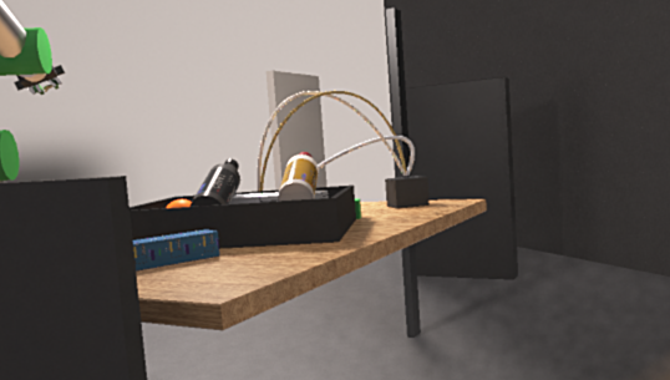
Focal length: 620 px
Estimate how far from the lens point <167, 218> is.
About 1.07 m.

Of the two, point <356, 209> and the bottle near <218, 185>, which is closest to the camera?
The bottle near <218, 185>.

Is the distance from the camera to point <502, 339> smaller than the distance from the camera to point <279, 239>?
No.

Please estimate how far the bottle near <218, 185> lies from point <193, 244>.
About 0.18 m.

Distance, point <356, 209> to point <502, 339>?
About 1.42 m.

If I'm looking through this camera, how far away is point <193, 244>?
About 0.96 m.

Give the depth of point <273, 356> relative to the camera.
About 2.49 m.

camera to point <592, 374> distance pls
About 2.04 m.

